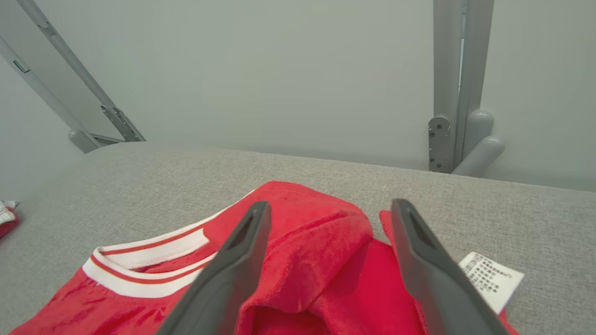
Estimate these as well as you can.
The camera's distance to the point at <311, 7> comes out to 44.7 cm.
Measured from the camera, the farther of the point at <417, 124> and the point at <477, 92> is the point at <417, 124>.
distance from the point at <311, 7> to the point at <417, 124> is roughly 24.5 cm
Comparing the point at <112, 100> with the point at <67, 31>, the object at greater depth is the point at <112, 100>.
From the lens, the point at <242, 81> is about 61.7 cm away.
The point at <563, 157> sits 40.3 cm from the camera.
